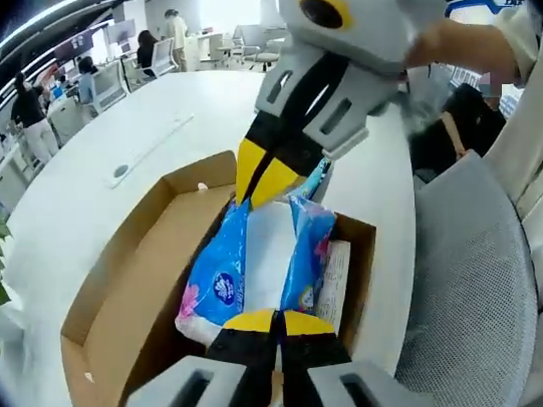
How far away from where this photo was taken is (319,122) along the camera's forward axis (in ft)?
0.385

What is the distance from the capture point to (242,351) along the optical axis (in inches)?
2.53

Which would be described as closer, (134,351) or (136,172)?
(134,351)

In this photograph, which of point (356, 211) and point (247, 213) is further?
point (356, 211)

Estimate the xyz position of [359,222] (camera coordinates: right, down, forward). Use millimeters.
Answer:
(88, 18, 198)

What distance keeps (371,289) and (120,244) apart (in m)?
0.350

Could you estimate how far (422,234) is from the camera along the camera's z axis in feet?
1.002

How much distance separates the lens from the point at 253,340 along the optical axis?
2.86 inches

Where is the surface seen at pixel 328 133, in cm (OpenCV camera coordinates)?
(3.3, -4.1, 11.7)

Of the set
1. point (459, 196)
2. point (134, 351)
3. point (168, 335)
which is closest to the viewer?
point (134, 351)

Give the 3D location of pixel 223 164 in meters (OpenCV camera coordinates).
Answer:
(-0.056, -0.045, 0.238)

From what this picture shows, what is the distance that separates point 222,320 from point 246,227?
62 millimetres

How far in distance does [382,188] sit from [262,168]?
0.986 ft

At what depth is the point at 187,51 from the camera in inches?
104.70

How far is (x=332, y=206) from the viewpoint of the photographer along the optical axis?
0.328m

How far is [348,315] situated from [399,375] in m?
0.154

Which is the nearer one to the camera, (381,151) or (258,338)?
(258,338)

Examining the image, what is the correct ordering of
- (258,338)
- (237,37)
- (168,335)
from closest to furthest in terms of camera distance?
(258,338)
(168,335)
(237,37)

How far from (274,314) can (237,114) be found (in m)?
0.518

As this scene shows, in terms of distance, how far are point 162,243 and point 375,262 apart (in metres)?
0.283

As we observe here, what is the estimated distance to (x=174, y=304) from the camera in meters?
0.157

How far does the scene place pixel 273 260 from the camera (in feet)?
0.448

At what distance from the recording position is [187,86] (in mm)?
712
